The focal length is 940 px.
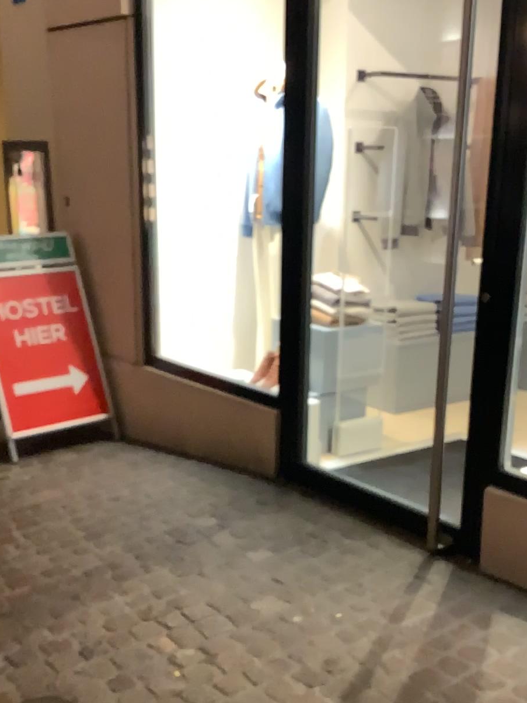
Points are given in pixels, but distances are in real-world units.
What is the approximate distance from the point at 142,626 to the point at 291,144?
202 centimetres

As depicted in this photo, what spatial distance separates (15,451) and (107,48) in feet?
7.07

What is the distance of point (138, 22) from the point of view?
4713 mm

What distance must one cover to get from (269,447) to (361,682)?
1.78 m

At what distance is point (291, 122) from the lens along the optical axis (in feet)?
12.6

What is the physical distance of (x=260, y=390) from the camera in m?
4.40

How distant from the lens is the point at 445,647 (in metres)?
2.74

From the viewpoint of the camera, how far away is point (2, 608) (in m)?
3.11

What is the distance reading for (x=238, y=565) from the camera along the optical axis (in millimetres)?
3397

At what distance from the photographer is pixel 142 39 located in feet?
15.5

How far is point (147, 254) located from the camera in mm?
4918

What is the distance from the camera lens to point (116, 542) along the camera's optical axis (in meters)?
3.64

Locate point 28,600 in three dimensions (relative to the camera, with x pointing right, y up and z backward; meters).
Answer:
(-0.80, -0.85, -3.17)

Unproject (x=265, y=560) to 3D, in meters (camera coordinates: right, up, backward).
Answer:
(0.01, -0.77, -3.42)

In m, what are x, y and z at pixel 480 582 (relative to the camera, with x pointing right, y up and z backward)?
(0.74, -0.79, -3.17)
